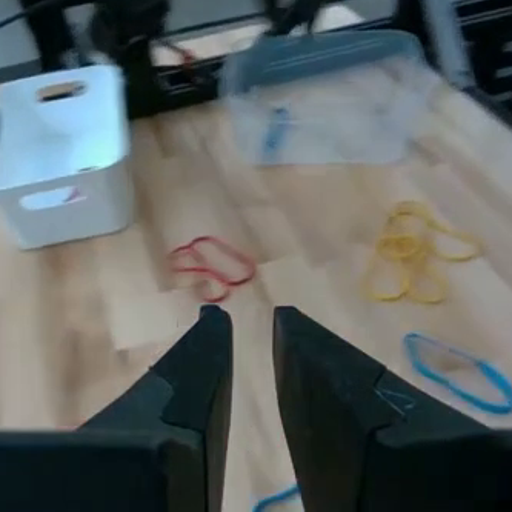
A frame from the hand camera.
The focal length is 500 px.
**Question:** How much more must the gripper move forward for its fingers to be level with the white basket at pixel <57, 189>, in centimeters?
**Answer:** Roughly 32.0 centimeters ahead of the tips.

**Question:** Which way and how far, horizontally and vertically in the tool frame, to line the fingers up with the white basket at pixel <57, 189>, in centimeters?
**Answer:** It's 14.0 centimeters left and 5.0 centimeters down.

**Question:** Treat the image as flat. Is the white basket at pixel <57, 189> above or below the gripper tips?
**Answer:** The white basket at pixel <57, 189> appears above the gripper tips in the image.

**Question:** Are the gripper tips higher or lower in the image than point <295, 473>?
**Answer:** In the image, the gripper tips appear higher than point <295, 473>.

